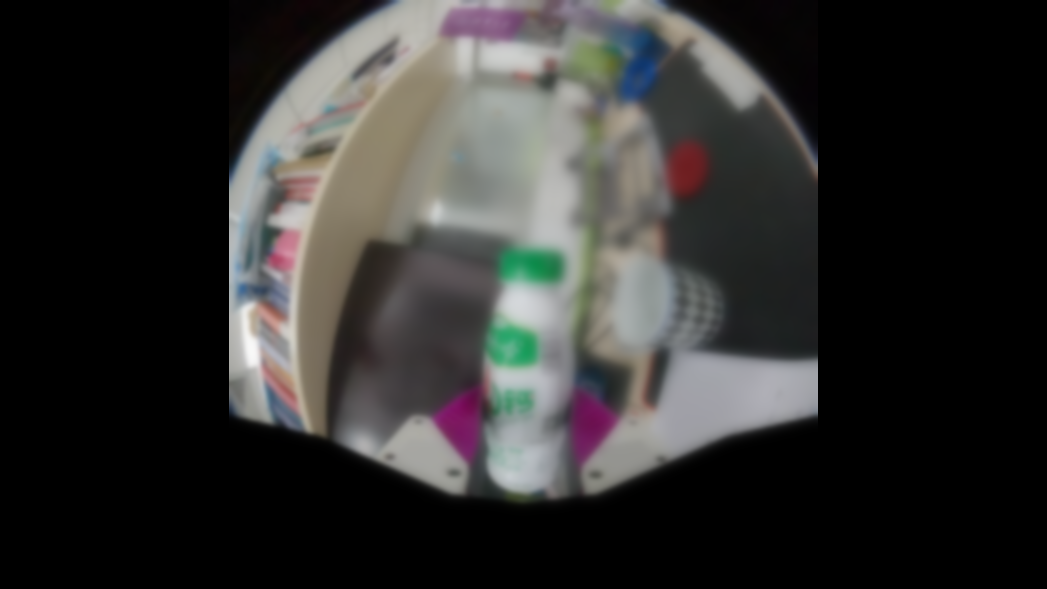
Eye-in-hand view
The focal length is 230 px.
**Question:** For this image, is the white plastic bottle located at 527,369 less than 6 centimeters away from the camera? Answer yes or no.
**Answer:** no

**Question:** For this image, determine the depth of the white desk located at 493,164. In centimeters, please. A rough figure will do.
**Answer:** 48

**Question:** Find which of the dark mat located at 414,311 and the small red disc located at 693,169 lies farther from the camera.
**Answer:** dark mat

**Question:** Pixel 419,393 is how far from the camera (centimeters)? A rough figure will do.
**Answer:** 30

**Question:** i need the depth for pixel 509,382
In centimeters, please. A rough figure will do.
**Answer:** 11

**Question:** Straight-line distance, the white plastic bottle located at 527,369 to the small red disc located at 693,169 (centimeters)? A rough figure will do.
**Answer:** 29

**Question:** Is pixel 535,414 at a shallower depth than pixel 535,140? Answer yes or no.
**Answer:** yes

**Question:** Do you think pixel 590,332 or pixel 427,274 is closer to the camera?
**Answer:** pixel 427,274

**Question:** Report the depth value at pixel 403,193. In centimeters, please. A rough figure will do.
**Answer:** 43

